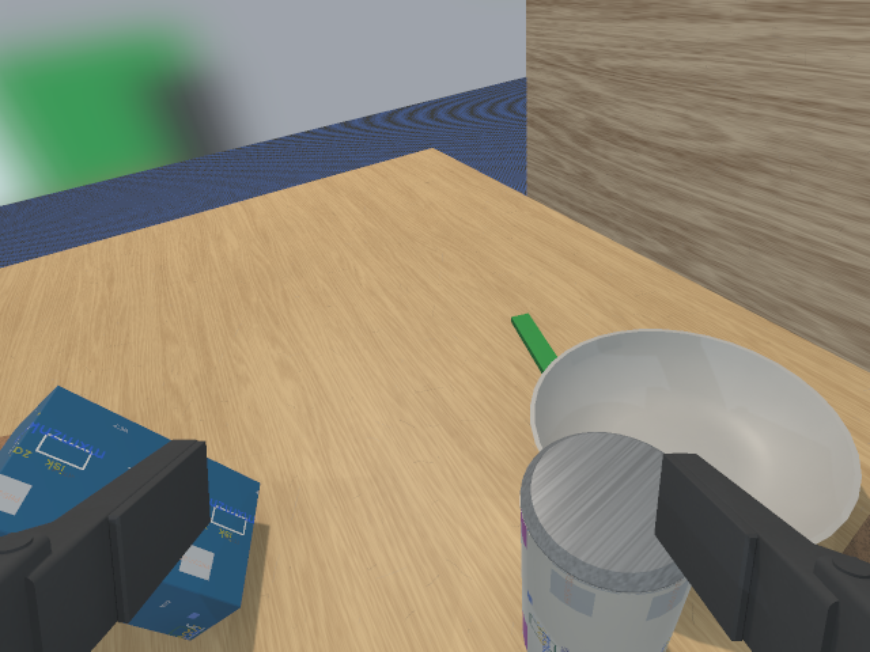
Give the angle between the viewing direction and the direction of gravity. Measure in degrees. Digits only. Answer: 53
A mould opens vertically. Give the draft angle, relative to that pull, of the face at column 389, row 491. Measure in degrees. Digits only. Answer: 90
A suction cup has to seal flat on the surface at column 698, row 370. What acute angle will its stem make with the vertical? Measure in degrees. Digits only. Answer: 42
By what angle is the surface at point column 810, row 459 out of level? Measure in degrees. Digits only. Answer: 43
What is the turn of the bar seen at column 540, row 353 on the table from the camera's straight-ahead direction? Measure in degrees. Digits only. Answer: 8
